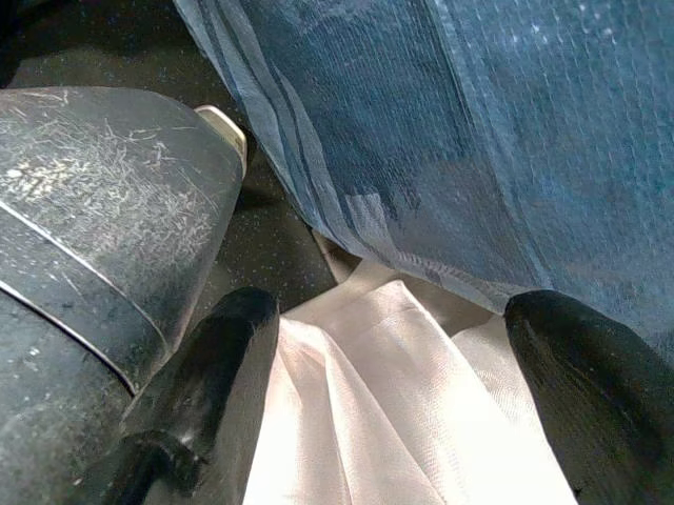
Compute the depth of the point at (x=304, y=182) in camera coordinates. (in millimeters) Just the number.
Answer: 297
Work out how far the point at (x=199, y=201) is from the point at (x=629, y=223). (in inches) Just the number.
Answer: 4.4
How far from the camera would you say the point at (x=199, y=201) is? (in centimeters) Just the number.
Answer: 12.1
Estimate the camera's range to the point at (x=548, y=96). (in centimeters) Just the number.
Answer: 9.6
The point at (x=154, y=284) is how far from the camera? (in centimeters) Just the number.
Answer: 8.6
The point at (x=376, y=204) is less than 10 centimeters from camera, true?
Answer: No.
